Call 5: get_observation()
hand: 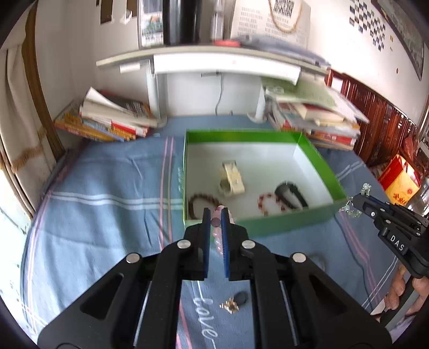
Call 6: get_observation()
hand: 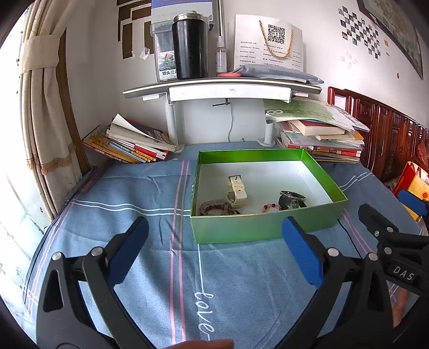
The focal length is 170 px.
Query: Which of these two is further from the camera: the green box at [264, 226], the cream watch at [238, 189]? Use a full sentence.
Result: In this photo, of the green box at [264, 226] and the cream watch at [238, 189], the more distant one is the cream watch.
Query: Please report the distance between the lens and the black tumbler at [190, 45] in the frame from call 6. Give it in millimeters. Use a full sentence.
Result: The camera's distance to the black tumbler at [190, 45] in the frame from call 6 comes out to 268 mm.
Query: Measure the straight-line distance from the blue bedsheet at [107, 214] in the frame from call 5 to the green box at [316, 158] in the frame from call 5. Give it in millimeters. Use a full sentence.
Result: From the blue bedsheet at [107, 214] in the frame from call 5 to the green box at [316, 158] in the frame from call 5 it is 436 mm.
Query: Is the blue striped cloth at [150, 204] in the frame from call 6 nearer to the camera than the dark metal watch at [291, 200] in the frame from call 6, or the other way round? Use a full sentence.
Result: In the depth comparison of the dark metal watch at [291, 200] in the frame from call 6 and the blue striped cloth at [150, 204] in the frame from call 6, the closer one is the dark metal watch.
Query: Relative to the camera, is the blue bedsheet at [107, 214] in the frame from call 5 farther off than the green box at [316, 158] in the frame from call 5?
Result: No
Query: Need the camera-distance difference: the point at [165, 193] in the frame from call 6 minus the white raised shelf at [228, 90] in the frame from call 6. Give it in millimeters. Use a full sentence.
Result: The difference in camera distance, the point at [165, 193] in the frame from call 6 minus the white raised shelf at [228, 90] in the frame from call 6, is 93 mm.
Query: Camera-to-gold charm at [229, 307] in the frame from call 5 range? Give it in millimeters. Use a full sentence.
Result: The camera is separated from the gold charm at [229, 307] in the frame from call 5 by 166 mm.
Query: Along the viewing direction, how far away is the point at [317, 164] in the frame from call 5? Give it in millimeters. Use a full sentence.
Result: The estimated depth of the point at [317, 164] in the frame from call 5 from the camera is 306 mm.
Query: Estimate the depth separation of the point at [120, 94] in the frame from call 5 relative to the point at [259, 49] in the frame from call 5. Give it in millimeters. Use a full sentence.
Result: Along the depth axis, the point at [120, 94] in the frame from call 5 lies beyond the point at [259, 49] in the frame from call 5 by 202 mm.
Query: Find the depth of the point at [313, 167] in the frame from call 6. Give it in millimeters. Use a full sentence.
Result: In camera coordinates, the point at [313, 167] in the frame from call 6 has a depth of 343 mm.
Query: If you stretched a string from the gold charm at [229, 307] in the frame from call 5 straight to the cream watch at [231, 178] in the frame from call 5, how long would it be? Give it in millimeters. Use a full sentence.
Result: The distance separating the gold charm at [229, 307] in the frame from call 5 and the cream watch at [231, 178] in the frame from call 5 is roughly 197 mm.
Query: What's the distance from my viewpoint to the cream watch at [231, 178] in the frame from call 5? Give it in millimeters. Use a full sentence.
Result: By my estimate, the cream watch at [231, 178] in the frame from call 5 is 262 mm from the camera.
